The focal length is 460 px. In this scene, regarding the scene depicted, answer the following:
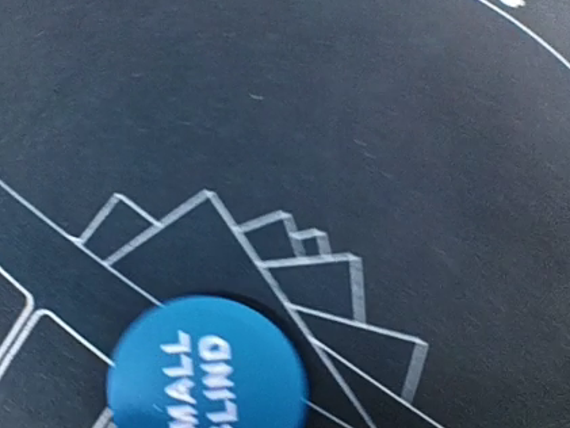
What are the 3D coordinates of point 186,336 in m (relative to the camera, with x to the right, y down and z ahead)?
(-0.024, 0.030, 0.108)

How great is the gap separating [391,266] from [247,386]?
1.90 inches

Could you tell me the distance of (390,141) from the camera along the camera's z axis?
0.425 ft

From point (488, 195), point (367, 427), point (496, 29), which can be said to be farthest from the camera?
point (496, 29)

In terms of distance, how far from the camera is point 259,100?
13.2 centimetres

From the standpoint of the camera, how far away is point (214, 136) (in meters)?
0.13

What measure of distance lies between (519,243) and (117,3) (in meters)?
0.15

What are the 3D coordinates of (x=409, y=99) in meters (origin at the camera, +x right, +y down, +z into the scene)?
(0.038, -0.035, 0.134)

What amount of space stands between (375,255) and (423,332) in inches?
0.94

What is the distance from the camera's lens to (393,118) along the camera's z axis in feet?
0.43

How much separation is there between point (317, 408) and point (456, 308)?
4.5 centimetres

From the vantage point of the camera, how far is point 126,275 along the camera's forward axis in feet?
0.38

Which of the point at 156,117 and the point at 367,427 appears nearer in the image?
the point at 367,427

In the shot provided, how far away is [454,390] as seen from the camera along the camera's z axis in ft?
0.36

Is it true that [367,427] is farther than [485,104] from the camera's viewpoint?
No

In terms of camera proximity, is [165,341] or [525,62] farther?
[525,62]

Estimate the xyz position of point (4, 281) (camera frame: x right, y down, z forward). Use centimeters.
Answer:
(-8.0, 1.9, 11.3)

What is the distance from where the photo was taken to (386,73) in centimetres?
13.7

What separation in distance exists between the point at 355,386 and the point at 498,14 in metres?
0.14

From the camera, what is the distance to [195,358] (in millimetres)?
107

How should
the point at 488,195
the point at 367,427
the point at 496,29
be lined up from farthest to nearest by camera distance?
1. the point at 496,29
2. the point at 488,195
3. the point at 367,427

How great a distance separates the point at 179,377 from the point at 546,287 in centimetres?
10.4

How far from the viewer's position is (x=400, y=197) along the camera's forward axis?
12.4 centimetres
